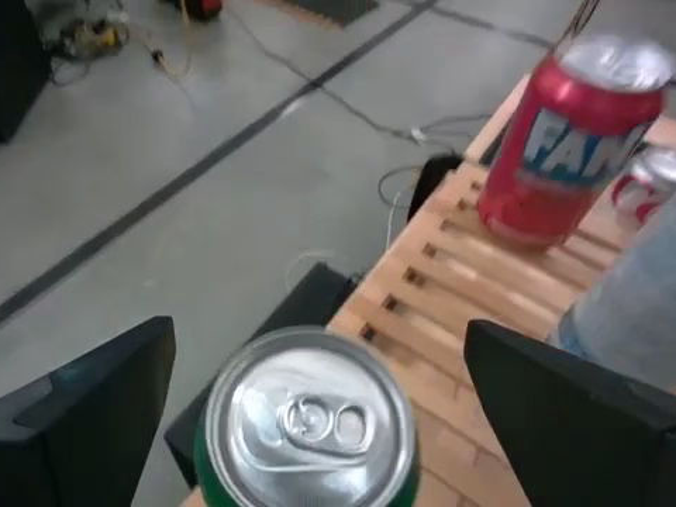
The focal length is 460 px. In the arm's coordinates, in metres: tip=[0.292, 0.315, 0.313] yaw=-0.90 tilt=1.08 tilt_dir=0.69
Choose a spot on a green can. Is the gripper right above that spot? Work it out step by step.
Green can: pixel (309, 421)
Spot straight below the gripper: (320, 379)
Gap right in the image ≈ -0.004 m
Gap up in the image ≈ -0.013 m
Image right, in the arm's axes = (cos(yaw), sin(yaw)) = (cos(-0.90), sin(-0.90)) = (0.622, -0.783)
Image up, in the arm's axes = (-sin(yaw), cos(yaw)) = (0.783, 0.622)
Move = gap right * image right + gap up * image up = -0.004 * (0.622, -0.783) + (-0.013) * (0.783, 0.622) = (-0.013, -0.005) m
Goal = tip + move = (0.292, 0.315) + (-0.013, -0.005) = (0.279, 0.310) m
Length of the move = sqrt((-0.013)^2 + (-0.005)^2) = 0.014 m
Lined up (within 0.02 m)? 0.014 < 0.02, so yes
